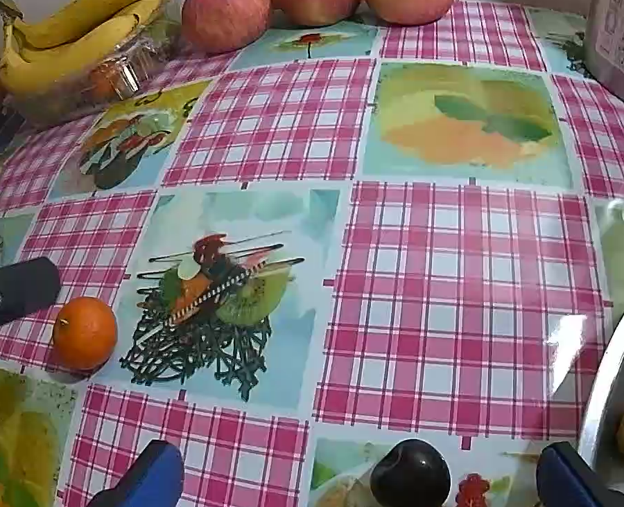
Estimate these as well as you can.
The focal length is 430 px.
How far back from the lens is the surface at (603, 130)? 208 mm
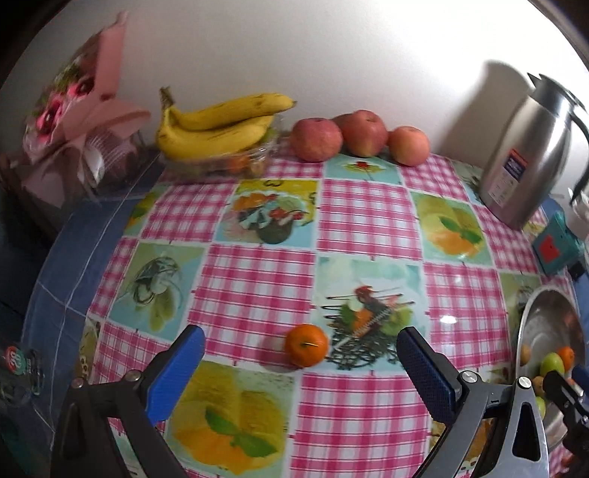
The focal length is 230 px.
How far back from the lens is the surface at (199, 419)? 145 mm
